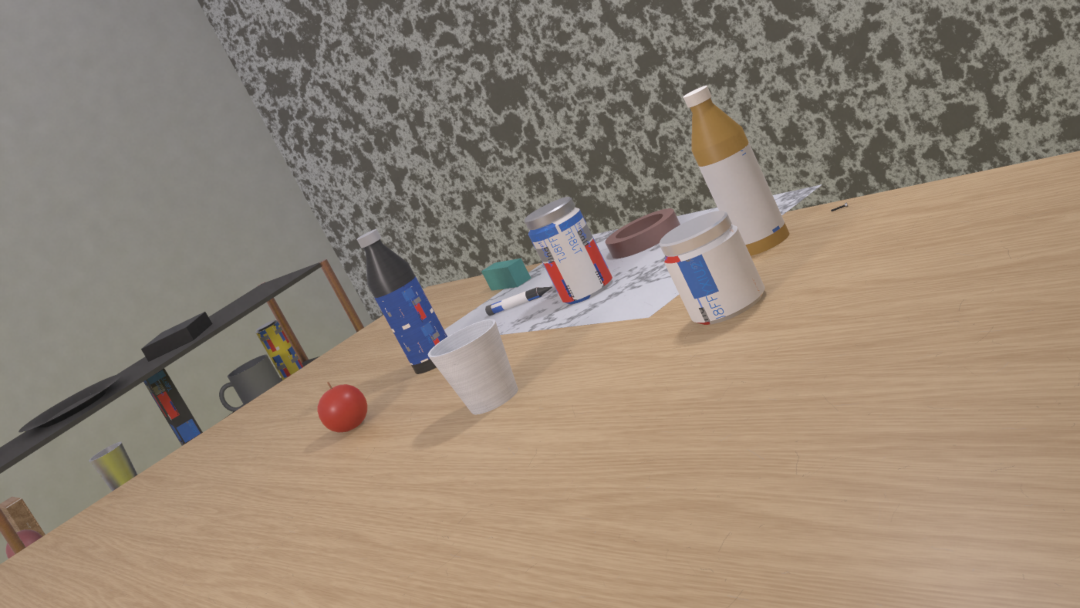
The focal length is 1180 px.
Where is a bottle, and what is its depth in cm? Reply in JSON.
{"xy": [734, 174], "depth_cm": 135.9}
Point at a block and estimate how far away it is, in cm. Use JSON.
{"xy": [506, 275], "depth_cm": 184.6}
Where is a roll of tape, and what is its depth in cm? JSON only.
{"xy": [645, 238], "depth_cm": 166.3}
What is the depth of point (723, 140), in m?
1.350
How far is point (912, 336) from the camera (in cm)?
95.7
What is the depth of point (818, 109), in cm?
385.0
